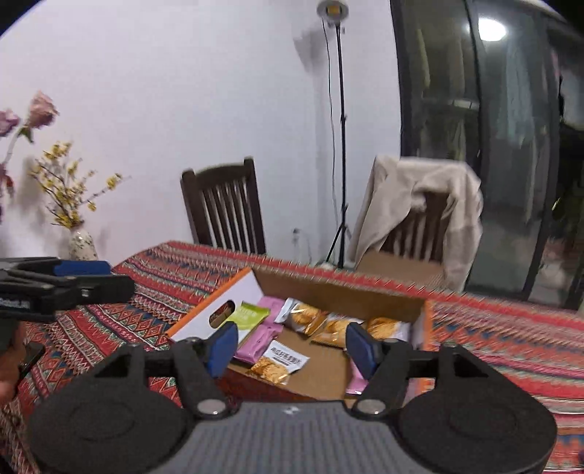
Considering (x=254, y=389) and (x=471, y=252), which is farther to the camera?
(x=471, y=252)

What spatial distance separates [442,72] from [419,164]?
1.090 metres

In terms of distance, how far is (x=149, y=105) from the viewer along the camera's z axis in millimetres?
686

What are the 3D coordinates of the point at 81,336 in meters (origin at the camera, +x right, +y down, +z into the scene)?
(-0.430, 0.149, 0.415)

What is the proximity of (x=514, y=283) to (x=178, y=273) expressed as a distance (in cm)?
226.7

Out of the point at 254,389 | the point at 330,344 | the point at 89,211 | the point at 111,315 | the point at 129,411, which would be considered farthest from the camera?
the point at 89,211

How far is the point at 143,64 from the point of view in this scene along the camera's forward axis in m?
0.603

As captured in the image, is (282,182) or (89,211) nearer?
(89,211)

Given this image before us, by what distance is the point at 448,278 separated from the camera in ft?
3.497

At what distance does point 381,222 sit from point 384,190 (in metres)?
0.143

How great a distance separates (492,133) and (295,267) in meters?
2.003

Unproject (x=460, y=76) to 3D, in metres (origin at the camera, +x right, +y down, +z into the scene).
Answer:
(1.165, -1.303, 1.273)

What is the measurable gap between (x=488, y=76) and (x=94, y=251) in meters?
2.228

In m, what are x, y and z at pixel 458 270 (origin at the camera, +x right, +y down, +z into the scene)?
(0.732, 0.032, 1.039)

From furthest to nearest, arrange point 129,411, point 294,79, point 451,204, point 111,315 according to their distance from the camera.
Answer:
point 294,79
point 451,204
point 111,315
point 129,411

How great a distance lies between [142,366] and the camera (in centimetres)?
7.0

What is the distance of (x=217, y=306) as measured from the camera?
1.401 feet

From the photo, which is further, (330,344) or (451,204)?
(451,204)

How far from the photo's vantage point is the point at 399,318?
0.417 meters

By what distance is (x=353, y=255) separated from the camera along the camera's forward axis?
132.5cm

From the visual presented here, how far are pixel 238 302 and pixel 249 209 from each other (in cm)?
81.1

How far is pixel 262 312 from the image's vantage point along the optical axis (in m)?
0.427

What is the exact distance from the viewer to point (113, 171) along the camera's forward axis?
64.4cm
